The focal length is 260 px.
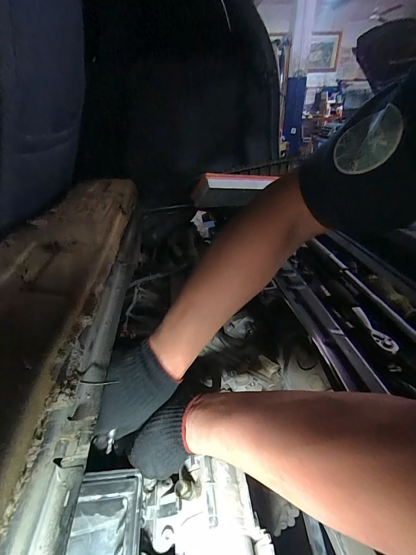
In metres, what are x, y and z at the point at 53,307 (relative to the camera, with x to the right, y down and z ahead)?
(-0.149, 0.029, 0.255)

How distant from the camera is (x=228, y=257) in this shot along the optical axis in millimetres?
294

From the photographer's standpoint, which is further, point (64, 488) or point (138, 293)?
point (138, 293)

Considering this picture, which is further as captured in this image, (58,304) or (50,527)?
(58,304)

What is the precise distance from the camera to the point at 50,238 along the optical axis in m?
0.356

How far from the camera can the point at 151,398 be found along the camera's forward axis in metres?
0.317

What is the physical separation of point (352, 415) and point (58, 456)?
0.789 feet

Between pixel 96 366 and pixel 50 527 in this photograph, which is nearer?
pixel 50 527

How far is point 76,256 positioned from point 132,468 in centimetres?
25.9

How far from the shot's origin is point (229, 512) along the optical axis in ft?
0.954

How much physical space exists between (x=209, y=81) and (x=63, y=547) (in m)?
0.752

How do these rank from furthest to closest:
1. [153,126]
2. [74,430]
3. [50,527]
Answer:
[153,126]
[74,430]
[50,527]

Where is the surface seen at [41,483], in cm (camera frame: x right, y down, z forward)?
(-13.2, 16.3, 20.9)

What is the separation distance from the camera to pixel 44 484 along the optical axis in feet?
0.686

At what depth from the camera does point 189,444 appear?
282 mm

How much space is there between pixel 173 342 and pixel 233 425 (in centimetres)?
11.3

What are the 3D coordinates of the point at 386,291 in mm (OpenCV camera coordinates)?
(264, 21, 391)

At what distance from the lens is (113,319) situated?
0.394 metres

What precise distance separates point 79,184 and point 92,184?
3.5 centimetres

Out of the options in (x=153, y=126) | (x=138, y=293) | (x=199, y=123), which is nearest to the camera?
(x=138, y=293)

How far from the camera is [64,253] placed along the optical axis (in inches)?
13.15

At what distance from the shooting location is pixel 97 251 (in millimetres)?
372

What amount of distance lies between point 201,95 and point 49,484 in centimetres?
71.6
